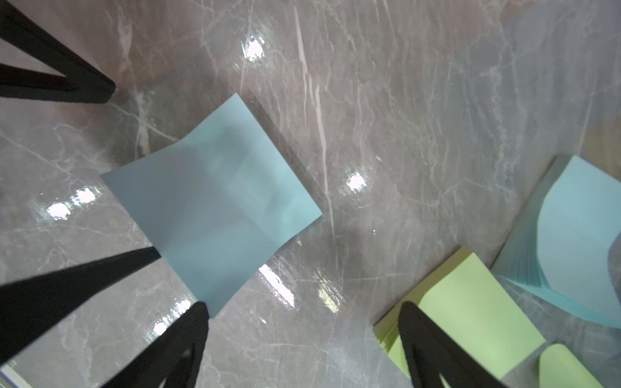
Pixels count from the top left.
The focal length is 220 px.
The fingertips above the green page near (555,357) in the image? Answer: Yes.
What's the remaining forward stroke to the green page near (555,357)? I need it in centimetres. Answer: 2.2 cm.
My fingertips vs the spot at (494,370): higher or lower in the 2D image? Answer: Higher.
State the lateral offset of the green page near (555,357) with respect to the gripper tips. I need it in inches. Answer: Right by 6.6 in.
